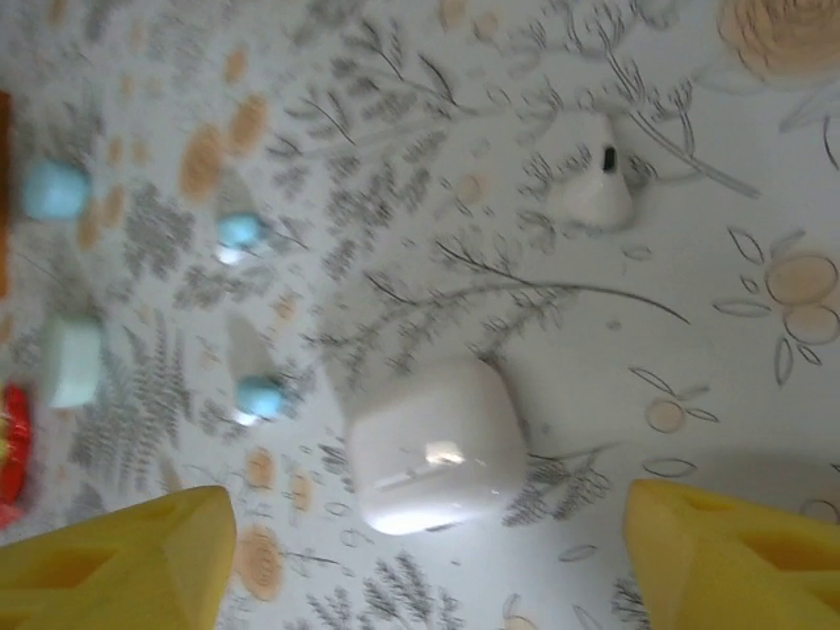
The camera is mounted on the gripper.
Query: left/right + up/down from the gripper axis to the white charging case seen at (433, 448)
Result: right 0.2 cm, down 2.1 cm
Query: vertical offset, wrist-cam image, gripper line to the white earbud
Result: up 4.7 cm
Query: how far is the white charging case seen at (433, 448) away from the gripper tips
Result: 4.8 cm
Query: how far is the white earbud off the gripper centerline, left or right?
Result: right 4.2 cm
